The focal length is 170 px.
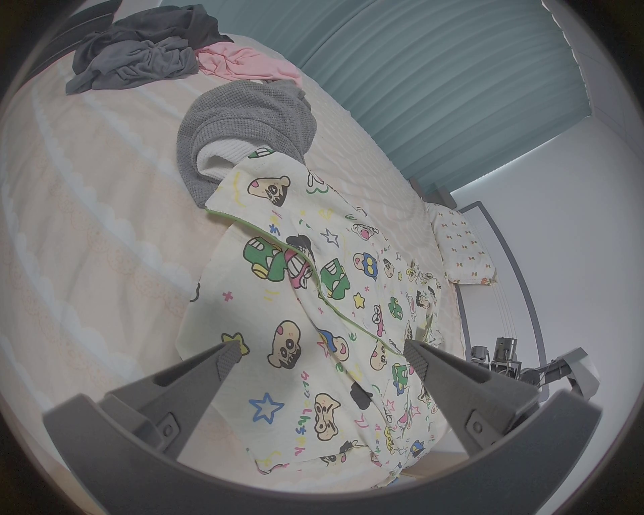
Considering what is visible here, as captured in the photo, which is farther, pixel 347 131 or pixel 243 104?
pixel 347 131

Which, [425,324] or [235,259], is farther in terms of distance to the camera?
[425,324]

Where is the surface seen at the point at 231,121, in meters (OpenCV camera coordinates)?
(-0.080, -0.120, 0.118)

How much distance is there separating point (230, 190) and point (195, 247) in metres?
0.06

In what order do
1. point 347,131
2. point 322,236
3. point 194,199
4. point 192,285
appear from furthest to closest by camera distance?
point 347,131 > point 322,236 > point 194,199 > point 192,285

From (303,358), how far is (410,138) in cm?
163.6

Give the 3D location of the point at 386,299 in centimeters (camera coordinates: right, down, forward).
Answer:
(11.3, 7.3, 28.7)

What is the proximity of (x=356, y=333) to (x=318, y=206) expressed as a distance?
17.0 centimetres

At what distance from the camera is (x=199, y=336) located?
4.12 inches

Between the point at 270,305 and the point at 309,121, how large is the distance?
0.858ft

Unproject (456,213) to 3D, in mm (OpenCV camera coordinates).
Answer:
(1051, -347, 1116)

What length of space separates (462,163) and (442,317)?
60.34 inches

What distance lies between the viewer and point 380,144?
1.24 metres

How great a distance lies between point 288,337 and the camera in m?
0.15

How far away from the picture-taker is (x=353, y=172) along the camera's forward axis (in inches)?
16.96

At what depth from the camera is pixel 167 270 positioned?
0.11m

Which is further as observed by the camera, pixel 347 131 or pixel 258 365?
pixel 347 131

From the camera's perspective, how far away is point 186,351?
0.310 ft

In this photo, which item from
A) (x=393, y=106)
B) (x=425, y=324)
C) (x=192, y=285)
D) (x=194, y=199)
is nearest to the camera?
(x=192, y=285)

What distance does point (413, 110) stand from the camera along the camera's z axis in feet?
3.13

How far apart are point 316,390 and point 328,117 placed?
2.460 ft

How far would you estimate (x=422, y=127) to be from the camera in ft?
3.43

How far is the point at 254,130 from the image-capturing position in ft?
0.44
